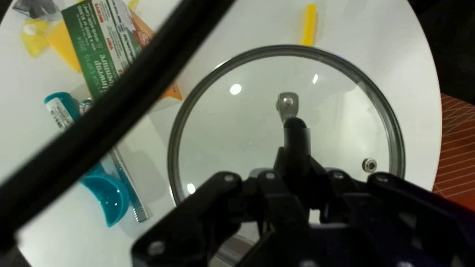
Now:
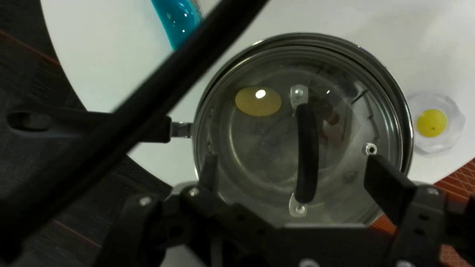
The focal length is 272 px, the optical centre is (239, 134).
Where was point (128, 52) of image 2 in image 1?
[70, 218]
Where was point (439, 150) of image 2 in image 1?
out of view
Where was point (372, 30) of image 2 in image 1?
hidden
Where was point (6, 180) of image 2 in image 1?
out of view
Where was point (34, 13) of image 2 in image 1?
hidden
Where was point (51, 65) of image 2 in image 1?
hidden
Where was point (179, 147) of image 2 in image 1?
out of view
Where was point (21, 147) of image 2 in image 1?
out of view
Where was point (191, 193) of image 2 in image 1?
on the gripper
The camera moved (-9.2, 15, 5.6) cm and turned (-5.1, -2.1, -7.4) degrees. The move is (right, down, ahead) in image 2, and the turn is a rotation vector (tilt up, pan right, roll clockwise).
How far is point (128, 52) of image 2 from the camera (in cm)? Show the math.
In image 1: (70, 218)
Lens distortion: small
With the camera's turn undone = (70, 218) rotated by (5.1, 2.1, 7.4) degrees = (79, 170)
Parallax in y = 170 - 52 = 118 px
Pixels from centre = 170 - 134 = 36 px
Depth = (focal length × move down - pixels from centre × move ahead) / parallax = (272 × 15 - 36 × 5.6) / 118 = (4080 - 201.6) / 118 = 3878.4 / 118 = 32.9 cm
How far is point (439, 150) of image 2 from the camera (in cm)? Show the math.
In image 1: out of view, so can't triangulate
Depth ≈ 30.5 cm
